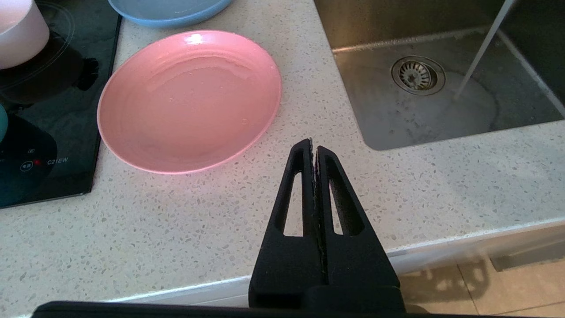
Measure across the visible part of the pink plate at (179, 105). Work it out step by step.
Actual size ≈ 20.5 cm
Opposite edges: (101, 135), (278, 69)
Size in the image = √((278 − 101)² + (135 − 69)²) = 189 px
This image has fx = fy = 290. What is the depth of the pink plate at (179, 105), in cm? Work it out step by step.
Distance = focal length × actual size ÷ size in the image = 290 × 20.5 ÷ 189 = 31.5 cm
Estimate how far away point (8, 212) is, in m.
0.292
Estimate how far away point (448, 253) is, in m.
0.285
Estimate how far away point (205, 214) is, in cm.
28.0
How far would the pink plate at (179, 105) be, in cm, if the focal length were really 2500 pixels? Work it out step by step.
Distance = focal length × actual size ÷ size in the image = 2500 × 20.5 ÷ 189 = 271.2 cm
